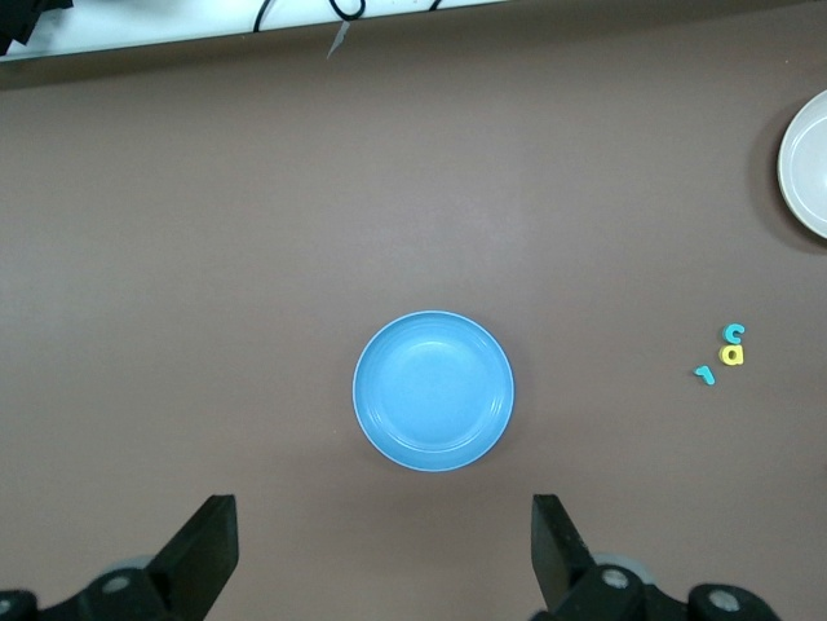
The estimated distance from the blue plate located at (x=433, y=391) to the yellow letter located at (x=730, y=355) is 37 centimetres.
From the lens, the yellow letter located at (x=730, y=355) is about 62 centimetres away.
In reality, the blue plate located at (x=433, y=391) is 20 centimetres wide.
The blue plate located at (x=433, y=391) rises 2 centimetres from the table.
